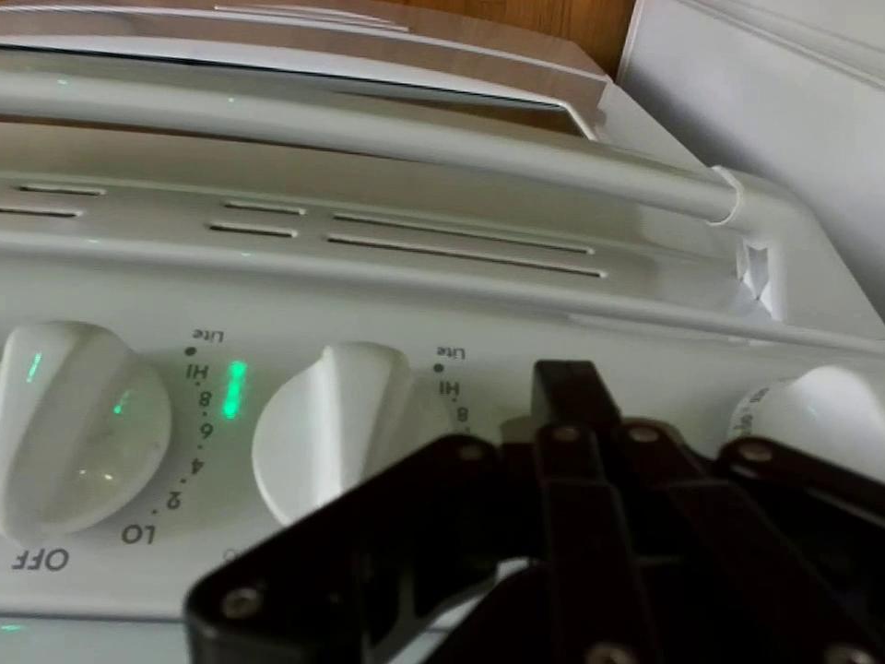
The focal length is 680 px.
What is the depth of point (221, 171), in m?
0.297
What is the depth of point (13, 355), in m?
0.153
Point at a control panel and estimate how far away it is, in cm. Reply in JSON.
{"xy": [119, 286], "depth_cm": 20.4}
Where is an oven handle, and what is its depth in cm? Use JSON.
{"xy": [285, 124], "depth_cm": 22.0}
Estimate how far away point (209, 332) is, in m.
0.195
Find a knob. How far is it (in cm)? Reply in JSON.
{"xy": [332, 416], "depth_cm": 15.5}
